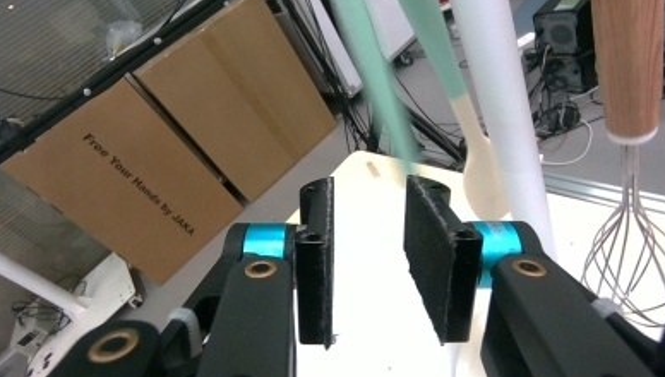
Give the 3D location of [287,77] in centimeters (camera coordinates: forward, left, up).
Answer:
(213.8, 26.1, 63.3)

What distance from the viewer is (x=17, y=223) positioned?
2314mm

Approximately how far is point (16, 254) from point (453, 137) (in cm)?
274.3

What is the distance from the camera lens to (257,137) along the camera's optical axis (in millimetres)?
2143

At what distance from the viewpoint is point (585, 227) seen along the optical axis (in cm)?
46.1

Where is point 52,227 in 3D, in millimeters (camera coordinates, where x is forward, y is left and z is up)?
(2426, 1851, -255)

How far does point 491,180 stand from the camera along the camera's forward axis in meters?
0.224

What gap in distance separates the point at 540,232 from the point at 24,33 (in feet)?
8.843

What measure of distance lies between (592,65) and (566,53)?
11.7 centimetres

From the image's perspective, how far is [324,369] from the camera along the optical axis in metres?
0.480

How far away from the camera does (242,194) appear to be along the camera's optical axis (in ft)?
7.430

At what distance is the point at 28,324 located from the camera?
217.0 centimetres

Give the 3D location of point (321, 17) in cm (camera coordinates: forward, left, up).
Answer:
(182.9, 5.5, 83.5)

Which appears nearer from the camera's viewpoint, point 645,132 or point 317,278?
point 317,278

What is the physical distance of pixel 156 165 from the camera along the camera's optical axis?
1.910 meters

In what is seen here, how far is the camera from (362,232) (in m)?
0.625

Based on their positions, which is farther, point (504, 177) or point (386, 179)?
point (386, 179)

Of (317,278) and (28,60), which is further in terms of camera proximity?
(28,60)

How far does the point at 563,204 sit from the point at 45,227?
9.543 ft

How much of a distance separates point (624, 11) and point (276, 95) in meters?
2.098

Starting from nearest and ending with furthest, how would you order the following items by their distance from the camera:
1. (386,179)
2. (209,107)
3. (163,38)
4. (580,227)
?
(580,227)
(386,179)
(163,38)
(209,107)

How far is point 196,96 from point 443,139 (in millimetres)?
1239

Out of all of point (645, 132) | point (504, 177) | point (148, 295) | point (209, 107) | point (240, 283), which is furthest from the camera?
point (148, 295)
